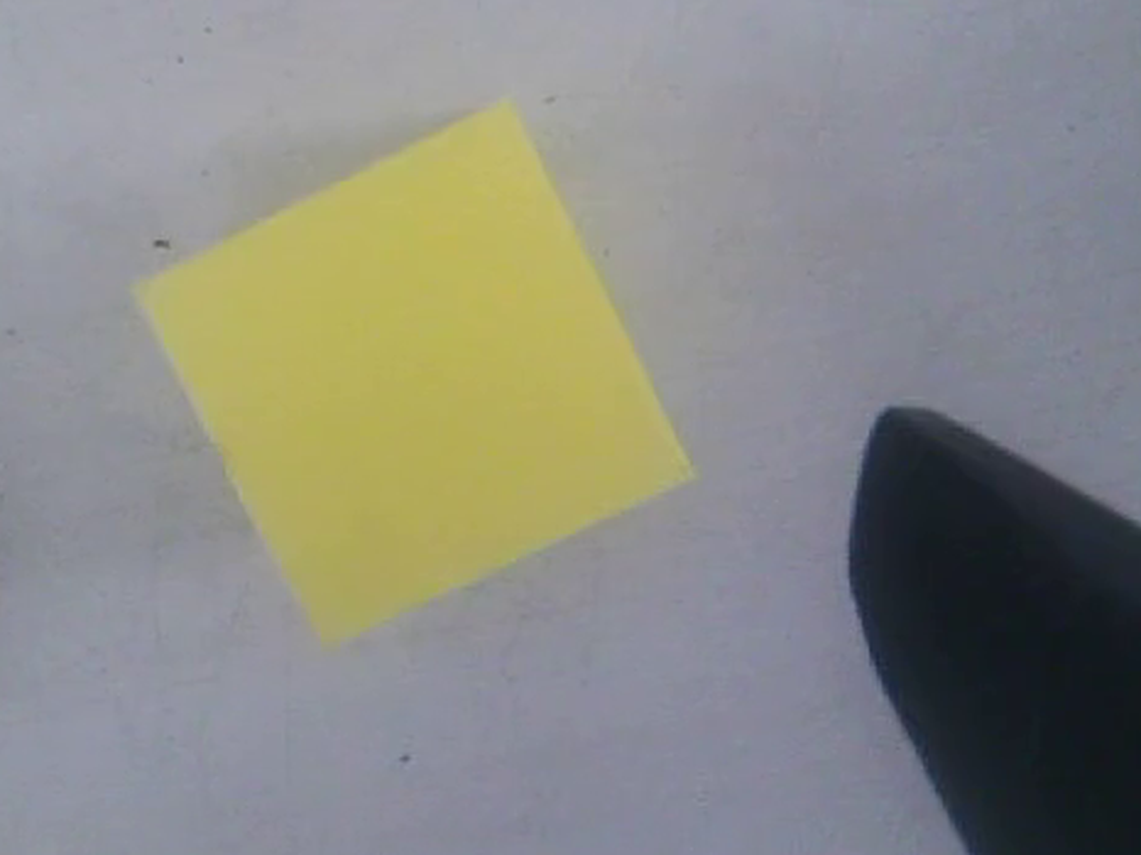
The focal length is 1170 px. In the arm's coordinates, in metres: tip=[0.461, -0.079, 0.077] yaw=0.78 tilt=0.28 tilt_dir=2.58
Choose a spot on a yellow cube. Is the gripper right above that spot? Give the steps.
Yellow cube: at (415, 366)
Going straight down, the gripper lands at: (413, 457)
Gap right in the picture ≈ 0.000 m
Gap up in the picture ≈ 0.013 m
Picture right, in the arm's axes = (cos(yaw), sin(yaw)) = (cos(0.78), sin(0.78)) = (0.711, 0.703)
Picture up, in the arm's axes = (-sin(yaw), cos(yaw)) = (-0.703, 0.711)
Move = gap right × picture right + gap up × picture up = 0.000 × (0.711, 0.703) + 0.013 × (-0.703, 0.711) = (-0.009, 0.009) m
New position = tip + move = (0.461, -0.079) + (-0.009, 0.009) = (0.452, -0.070) m
Distance to move = √((-0.009)² + 0.009²) = 0.013 m
Lined up (within 0.02 m)? 0.013 < 0.02, so yes
